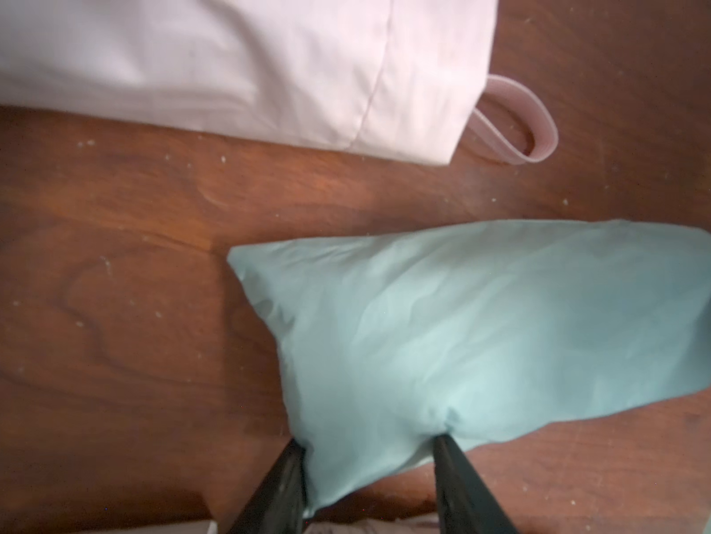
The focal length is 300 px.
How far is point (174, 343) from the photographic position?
0.339ft

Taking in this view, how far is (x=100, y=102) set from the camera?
6.9cm

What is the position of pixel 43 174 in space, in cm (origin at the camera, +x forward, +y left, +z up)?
(8.8, 8.5, 2.4)

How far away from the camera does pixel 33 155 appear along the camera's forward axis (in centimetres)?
8.7

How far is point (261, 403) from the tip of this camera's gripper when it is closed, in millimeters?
45

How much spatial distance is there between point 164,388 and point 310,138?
0.09 metres

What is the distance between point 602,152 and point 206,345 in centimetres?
17.5

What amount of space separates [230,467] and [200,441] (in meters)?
0.01

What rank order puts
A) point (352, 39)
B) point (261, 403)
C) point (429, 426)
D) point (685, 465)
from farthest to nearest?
1. point (685, 465)
2. point (261, 403)
3. point (429, 426)
4. point (352, 39)

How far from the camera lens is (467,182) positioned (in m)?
0.11

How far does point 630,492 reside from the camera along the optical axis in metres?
0.17

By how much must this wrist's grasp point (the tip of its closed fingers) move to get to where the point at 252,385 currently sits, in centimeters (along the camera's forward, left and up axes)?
(1.7, 4.3, 1.2)

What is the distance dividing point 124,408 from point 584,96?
0.666 ft

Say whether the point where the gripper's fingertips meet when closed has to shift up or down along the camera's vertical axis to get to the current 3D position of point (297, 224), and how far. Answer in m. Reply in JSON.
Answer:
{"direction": "up", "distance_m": 0.066}

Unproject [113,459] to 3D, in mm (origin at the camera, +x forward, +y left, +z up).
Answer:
(105, 81, -61)

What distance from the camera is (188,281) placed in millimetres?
101

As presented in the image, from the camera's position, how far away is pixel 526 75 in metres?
0.11

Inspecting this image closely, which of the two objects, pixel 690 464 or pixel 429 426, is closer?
pixel 429 426

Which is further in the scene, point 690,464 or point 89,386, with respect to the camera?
point 690,464

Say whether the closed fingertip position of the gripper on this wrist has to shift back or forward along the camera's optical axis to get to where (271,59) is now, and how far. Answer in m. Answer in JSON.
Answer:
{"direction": "back", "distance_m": 0.031}

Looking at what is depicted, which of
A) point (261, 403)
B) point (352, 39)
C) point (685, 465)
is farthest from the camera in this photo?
point (685, 465)

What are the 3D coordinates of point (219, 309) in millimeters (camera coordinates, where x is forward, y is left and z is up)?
(104, 46, -14)

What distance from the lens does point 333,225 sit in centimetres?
10.6

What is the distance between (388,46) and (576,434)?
0.19m

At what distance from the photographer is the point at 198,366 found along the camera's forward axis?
10.6 cm

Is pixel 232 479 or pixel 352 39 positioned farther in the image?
pixel 232 479

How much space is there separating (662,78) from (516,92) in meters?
0.08
